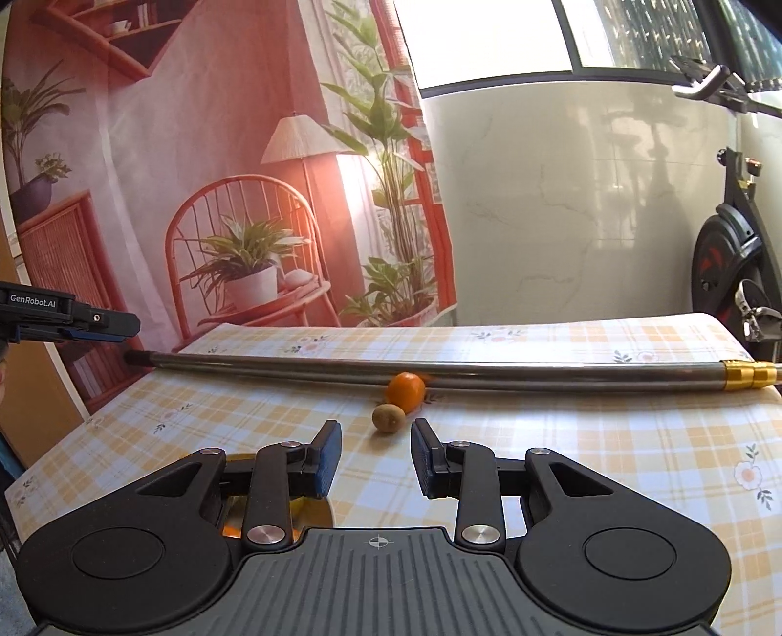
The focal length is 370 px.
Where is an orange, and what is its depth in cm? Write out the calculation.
Position in the image: (405, 389)
Opposite edges: (390, 381), (422, 401)
Size in pixels = √((422 − 390)² + (401 − 381)²) = 38 px
Physical size ≈ 3.6 cm
Distance from the camera = focal length × physical size ÷ size in pixels = 370 × 3.6 ÷ 38 = 35.1 cm
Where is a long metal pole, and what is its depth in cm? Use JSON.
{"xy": [644, 378], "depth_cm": 26.3}
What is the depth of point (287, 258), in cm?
90.4
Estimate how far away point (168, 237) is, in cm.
71.0
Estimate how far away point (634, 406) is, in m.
0.261
